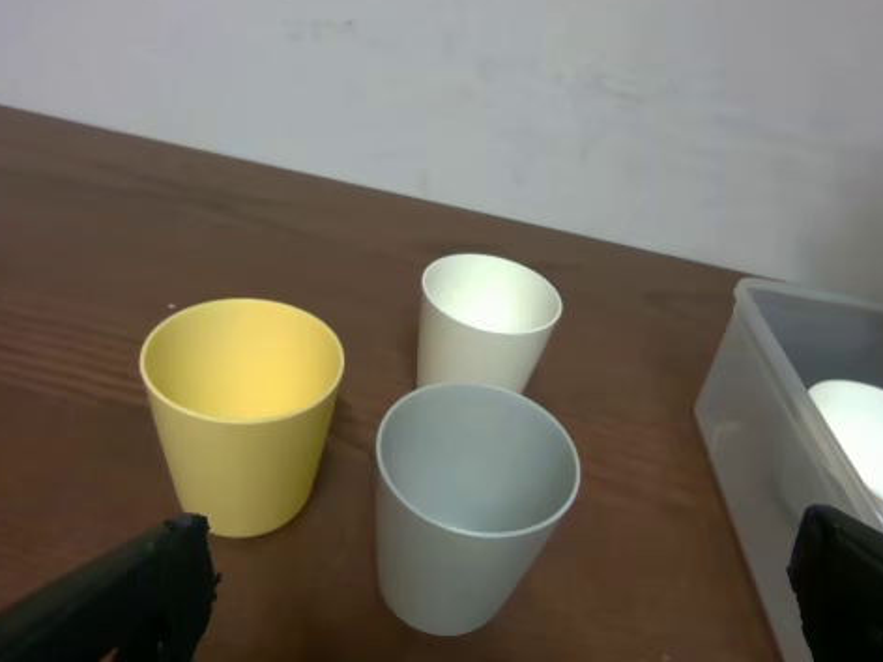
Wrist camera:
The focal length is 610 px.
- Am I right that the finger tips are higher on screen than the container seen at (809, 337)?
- No.
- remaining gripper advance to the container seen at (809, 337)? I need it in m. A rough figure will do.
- The container seen at (809, 337): 0.27 meters.
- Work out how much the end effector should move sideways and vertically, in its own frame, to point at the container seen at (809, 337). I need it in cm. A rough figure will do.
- You'd move 20 centimeters to the right and 10 centimeters down.
